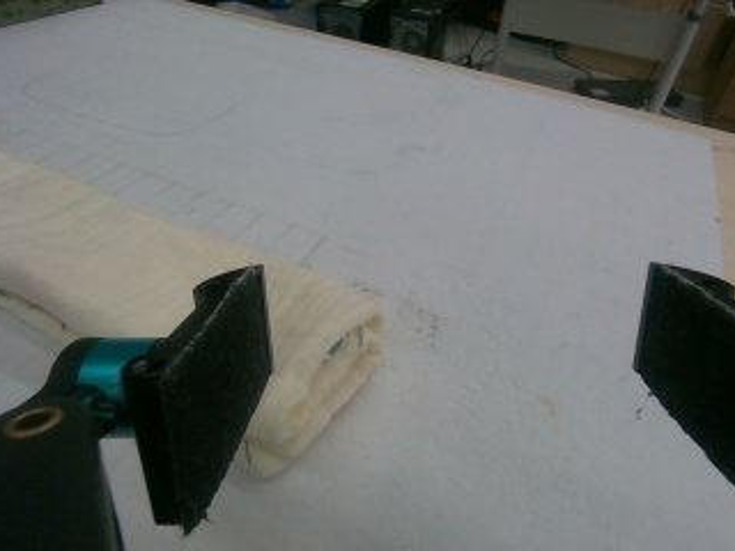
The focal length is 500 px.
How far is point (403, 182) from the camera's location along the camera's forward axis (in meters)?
0.302

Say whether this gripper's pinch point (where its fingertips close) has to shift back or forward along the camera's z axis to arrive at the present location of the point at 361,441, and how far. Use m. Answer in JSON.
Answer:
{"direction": "forward", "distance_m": 0.066}

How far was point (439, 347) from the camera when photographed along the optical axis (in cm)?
20.9

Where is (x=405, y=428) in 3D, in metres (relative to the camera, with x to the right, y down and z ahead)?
(0.014, 0.056, 0.181)

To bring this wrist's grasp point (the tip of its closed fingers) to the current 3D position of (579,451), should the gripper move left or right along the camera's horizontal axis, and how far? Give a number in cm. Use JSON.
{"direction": "right", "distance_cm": 6.1}

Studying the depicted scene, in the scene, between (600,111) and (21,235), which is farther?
(600,111)

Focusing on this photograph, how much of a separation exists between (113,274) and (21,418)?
14.4 centimetres

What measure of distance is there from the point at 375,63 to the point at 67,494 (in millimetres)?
444

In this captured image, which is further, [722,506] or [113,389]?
[722,506]

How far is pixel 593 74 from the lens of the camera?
7.636ft

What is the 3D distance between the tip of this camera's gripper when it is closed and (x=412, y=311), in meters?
0.113

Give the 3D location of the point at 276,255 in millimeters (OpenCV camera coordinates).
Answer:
(-44, -9, 247)

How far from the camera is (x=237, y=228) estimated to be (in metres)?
0.262

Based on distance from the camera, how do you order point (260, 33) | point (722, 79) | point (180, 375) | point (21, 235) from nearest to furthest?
point (180, 375) → point (21, 235) → point (260, 33) → point (722, 79)

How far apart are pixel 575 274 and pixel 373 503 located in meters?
0.154

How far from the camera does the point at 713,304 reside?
8.1 centimetres

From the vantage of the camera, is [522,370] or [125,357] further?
[522,370]

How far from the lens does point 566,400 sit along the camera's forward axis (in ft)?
0.629

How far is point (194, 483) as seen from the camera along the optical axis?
0.254ft

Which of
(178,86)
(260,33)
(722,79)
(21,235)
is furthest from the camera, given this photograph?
(722,79)

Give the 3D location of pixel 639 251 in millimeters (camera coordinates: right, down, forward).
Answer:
(150, -13, 264)

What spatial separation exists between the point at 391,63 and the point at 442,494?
0.390 metres

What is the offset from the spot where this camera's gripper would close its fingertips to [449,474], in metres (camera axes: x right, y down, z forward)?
(0.011, 0.062, 0.058)

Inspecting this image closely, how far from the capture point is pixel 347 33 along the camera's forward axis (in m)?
1.644

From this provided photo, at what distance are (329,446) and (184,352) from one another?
0.111 m

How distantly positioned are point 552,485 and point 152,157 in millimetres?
279

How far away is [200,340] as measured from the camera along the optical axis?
8.1 centimetres
